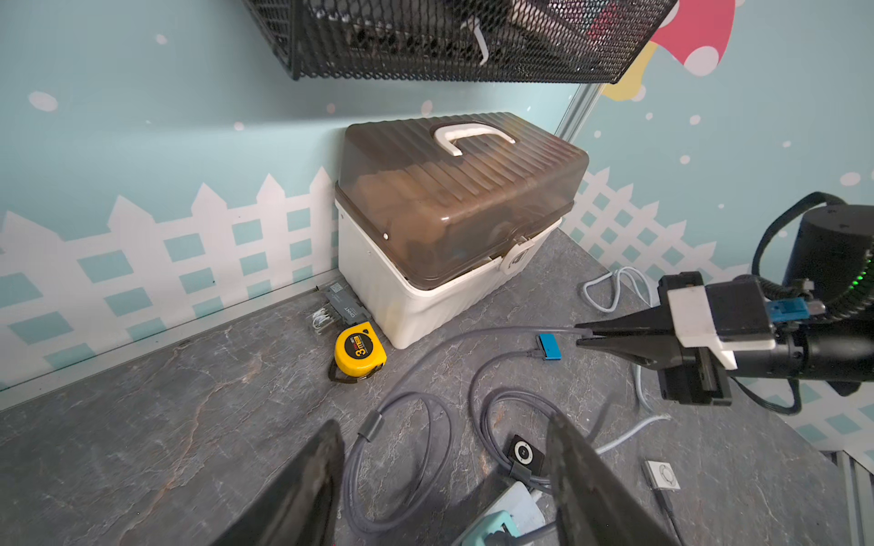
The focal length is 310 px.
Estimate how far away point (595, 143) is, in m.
0.690
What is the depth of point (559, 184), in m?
0.408
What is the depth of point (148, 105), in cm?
23.9
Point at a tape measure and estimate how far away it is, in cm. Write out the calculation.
Position in the image: (359, 353)
Edge pixels: (341, 333), (364, 378)
Size in pixels = sqrt((364 - 341)^2 + (378 - 333)^2) = 51 px
Physical size: about 5.9 cm
Depth = focal length * physical size / size in pixels = 310 * 5.9 / 51 = 35.9 cm
